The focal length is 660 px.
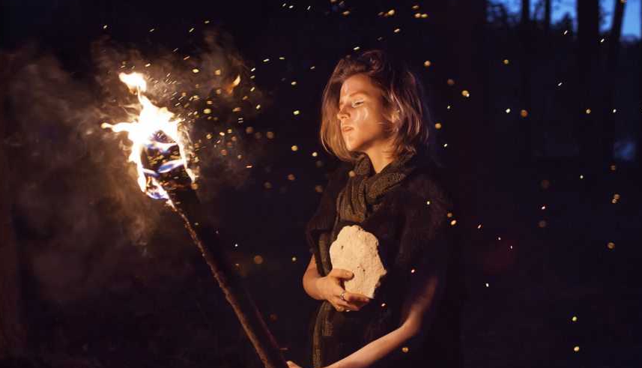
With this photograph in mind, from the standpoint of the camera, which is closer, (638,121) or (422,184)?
(422,184)

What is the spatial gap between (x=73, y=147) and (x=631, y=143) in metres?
32.6

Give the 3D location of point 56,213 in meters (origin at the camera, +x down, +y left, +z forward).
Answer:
(0.37, 3.23, 8.04)

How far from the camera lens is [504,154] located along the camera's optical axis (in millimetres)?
30514

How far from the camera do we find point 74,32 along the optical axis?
679 cm

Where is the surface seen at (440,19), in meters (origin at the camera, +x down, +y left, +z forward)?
(-1.55, -1.13, 6.22)

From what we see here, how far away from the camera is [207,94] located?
17.4ft

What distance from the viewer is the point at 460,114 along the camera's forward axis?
20.1 feet

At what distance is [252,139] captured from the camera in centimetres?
685

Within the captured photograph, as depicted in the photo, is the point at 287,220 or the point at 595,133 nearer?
the point at 287,220

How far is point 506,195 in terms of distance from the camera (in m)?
19.3

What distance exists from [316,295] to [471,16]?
418cm

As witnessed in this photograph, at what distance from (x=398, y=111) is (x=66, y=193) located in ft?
20.3

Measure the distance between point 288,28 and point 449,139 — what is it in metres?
2.05

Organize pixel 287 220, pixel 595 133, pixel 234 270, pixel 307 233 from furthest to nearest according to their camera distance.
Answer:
pixel 595 133, pixel 287 220, pixel 307 233, pixel 234 270

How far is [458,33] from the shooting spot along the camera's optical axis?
239 inches

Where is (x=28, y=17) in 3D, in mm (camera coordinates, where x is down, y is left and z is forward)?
(-1764, 3100, 7023)

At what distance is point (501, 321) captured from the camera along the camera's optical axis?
7.62 metres

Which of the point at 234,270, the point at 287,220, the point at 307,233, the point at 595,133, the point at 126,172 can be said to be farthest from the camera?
the point at 595,133

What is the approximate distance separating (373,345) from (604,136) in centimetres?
1777

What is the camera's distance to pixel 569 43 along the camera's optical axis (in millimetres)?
23784

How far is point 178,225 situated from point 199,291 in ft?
2.74

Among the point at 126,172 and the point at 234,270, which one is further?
the point at 126,172
